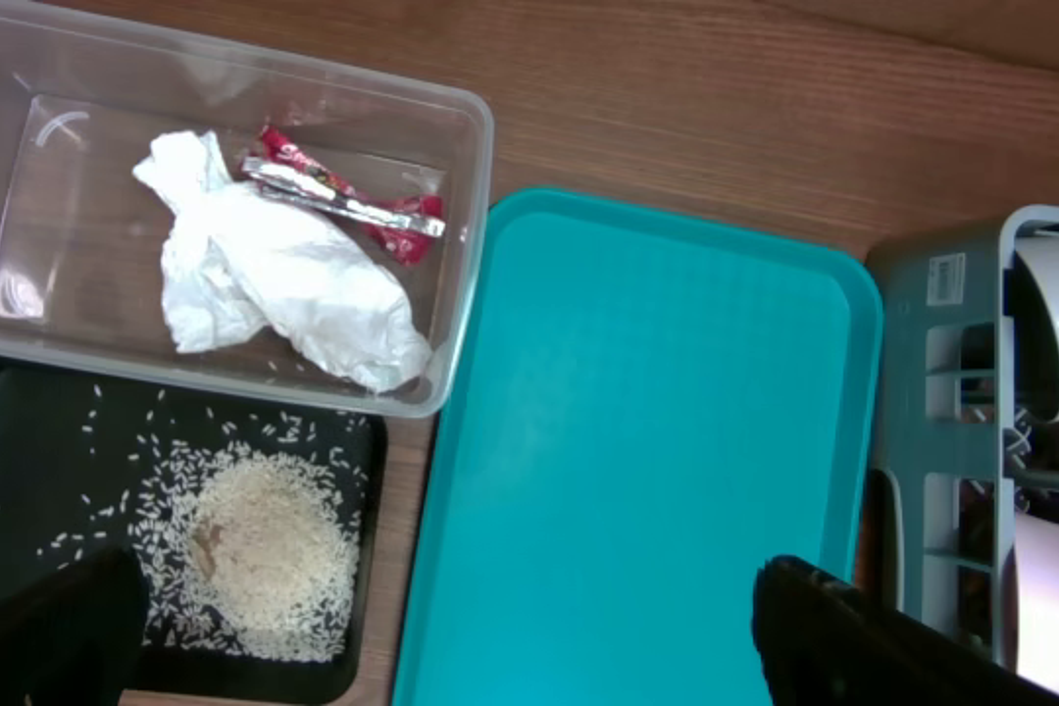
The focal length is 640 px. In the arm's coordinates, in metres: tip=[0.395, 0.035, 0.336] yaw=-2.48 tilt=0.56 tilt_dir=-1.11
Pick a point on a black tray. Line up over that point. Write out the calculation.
Black tray: at (22, 467)
Going straight down, the gripper lands at: (393, 448)
Gap right in the picture ≈ -0.238 m
Gap up in the picture ≈ -0.012 m
Picture right, in the arm's axes = (cos(yaw), sin(yaw)) = (cos(-2.48), sin(-2.48)) = (-0.789, -0.614)
Picture up, in the arm's axes = (-sin(yaw), cos(yaw)) = (0.614, -0.789)
Move = gap right × picture right + gap up × picture up = -0.238 × (-0.789, -0.614) + (-0.012) × (0.614, -0.789) = (0.180, 0.156) m
Target = tip + move = (0.395, 0.035) + (0.180, 0.156) = (0.575, 0.191) m
Length of the move = √(0.180² + 0.156²) = 0.238 m
Lined up already (within 0.02 m)? 0.238 ≥ 0.02, so no
